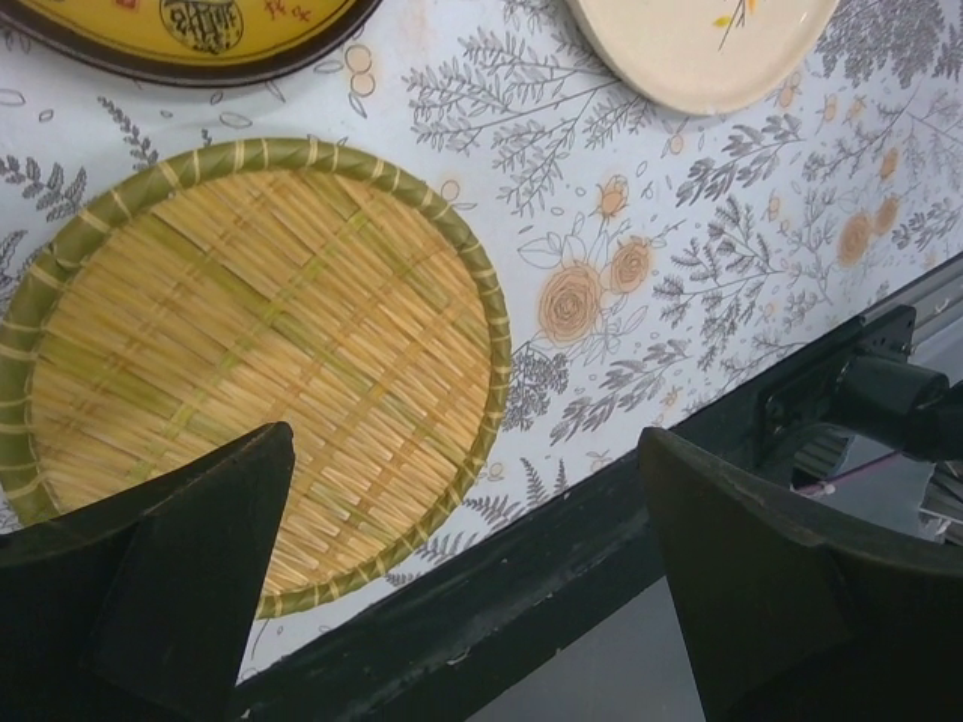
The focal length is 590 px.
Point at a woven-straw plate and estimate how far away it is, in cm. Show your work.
Location: (256, 361)
Edge pixels: (28, 272), (486, 455)
Size in the image = √((486 − 28)² + (455 − 272)²) = 493 px
Real size ≈ 17.5 cm
Depth = focal length × real size / size in the image = 590 × 17.5 / 493 = 20.9 cm
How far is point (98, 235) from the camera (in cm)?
16.2
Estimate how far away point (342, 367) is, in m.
0.228
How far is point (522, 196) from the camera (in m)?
0.257
